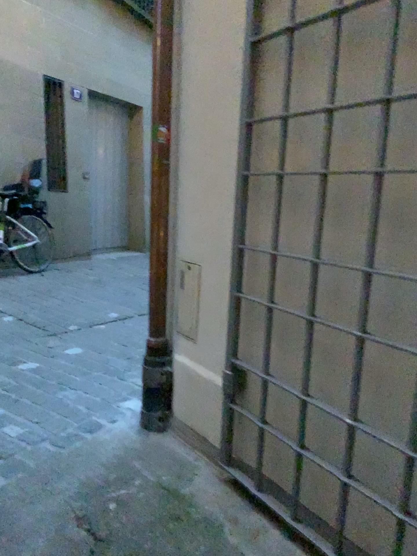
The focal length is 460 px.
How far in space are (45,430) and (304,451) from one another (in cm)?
108

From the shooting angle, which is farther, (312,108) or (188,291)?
(188,291)

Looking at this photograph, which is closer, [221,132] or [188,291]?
[221,132]

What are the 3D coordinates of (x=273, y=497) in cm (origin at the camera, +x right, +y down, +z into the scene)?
(20, 69, 142)

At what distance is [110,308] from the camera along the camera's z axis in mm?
4086

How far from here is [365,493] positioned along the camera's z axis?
3.80 ft

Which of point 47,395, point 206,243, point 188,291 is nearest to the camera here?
point 206,243

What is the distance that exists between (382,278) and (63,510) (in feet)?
3.74

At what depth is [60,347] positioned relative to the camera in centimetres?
295

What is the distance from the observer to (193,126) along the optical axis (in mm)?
1705

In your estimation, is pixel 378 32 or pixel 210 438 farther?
pixel 210 438

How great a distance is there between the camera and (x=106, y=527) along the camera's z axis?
1332 mm

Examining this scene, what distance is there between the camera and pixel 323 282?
1.22 metres

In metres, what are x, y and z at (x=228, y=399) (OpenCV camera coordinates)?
(0.07, 0.44, 1.61)

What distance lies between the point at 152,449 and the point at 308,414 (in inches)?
27.8

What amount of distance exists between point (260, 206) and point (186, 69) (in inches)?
27.0

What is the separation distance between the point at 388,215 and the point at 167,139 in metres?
0.94

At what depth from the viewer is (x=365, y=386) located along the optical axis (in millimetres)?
1149

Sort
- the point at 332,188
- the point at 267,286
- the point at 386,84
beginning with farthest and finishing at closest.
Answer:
the point at 267,286
the point at 332,188
the point at 386,84

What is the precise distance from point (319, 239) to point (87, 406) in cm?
138

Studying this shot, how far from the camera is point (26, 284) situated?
4.76 metres

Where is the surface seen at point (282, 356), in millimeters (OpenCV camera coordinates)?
(223, 251, 1380)

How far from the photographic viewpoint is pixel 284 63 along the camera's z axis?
127 centimetres
